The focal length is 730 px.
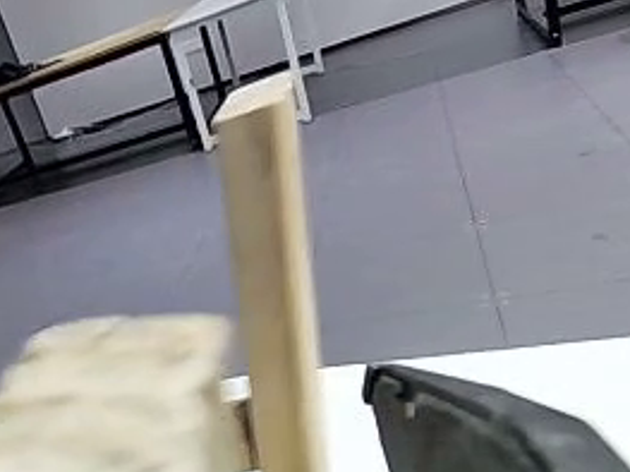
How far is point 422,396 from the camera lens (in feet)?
0.296

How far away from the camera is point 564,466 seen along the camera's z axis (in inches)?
2.78

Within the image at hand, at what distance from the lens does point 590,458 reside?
2.82 inches

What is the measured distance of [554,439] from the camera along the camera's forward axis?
0.073 metres
